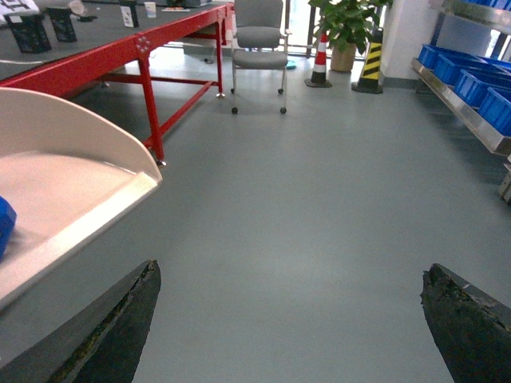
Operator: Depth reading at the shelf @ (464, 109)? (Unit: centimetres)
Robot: 223.2 cm.
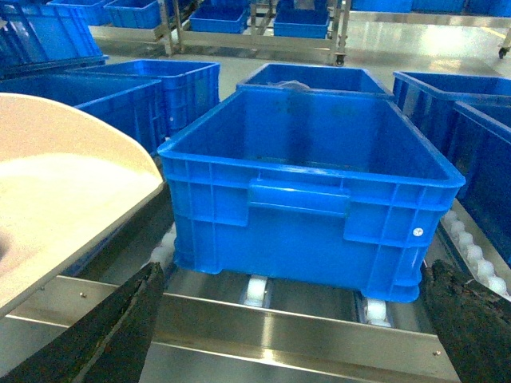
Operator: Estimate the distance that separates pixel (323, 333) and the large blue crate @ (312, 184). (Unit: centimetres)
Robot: 16.3 cm.
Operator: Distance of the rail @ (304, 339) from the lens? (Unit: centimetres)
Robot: 35.7 cm.
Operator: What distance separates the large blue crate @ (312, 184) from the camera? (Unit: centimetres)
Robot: 32.9 cm.
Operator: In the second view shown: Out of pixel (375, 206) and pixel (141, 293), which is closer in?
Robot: Pixel (141, 293).
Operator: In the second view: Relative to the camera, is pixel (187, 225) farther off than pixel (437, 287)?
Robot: Yes.
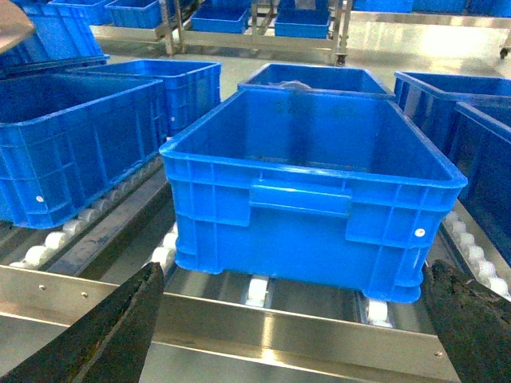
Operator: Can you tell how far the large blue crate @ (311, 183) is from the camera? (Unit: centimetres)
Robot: 32.9 cm.
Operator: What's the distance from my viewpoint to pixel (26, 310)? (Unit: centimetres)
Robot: 40.7 cm.
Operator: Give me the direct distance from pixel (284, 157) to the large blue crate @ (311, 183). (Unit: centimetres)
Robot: 43.6 cm.
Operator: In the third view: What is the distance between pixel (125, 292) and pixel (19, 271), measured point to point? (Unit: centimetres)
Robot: 39.6 cm.
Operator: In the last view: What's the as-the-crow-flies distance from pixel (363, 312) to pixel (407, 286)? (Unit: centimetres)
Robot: 6.3 cm.
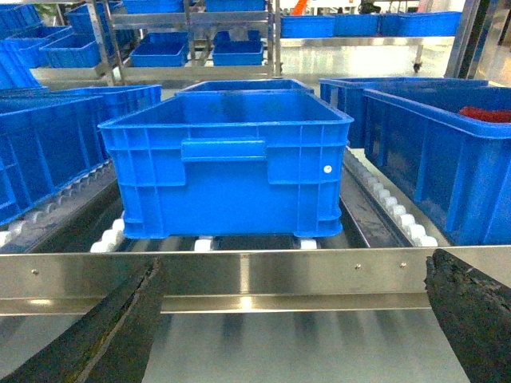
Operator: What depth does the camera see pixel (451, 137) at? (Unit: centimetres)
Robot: 42.9 cm.
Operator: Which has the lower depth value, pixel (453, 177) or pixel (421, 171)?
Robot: Pixel (453, 177).
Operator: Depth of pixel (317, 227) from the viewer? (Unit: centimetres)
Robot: 44.5 cm.
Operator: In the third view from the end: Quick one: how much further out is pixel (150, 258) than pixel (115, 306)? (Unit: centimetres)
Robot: 37.6 cm.
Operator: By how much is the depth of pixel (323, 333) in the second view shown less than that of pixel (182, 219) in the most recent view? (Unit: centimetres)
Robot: 9.6 cm.
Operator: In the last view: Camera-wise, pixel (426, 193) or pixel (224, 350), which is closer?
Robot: Pixel (426, 193).
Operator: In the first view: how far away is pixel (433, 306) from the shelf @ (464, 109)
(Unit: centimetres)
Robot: 262.7 cm.
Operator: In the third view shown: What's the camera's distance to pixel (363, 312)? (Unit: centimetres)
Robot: 39.2 cm.
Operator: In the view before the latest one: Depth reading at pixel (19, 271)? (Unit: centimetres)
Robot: 38.0 cm.
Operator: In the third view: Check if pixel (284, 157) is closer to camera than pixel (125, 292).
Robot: No.
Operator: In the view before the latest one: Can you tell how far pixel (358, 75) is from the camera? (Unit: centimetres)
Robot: 103.4 cm.
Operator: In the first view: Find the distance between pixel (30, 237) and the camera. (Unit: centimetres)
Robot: 23.6 cm.
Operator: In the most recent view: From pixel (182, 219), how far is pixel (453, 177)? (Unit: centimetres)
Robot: 37.4 cm.
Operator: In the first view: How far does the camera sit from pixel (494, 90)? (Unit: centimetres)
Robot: 202.9 cm.
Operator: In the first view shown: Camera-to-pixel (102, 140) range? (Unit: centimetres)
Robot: 28.4 cm.
